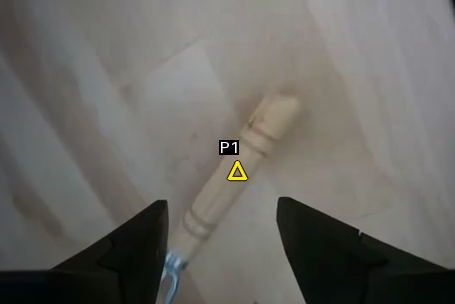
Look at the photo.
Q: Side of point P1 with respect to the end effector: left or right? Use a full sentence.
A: Measured against the claw, point P1 lies right.
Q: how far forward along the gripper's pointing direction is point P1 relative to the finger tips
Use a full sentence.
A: Moving straight along its axis, the tool tip reaches the level of point P1 after 2.7 cm.
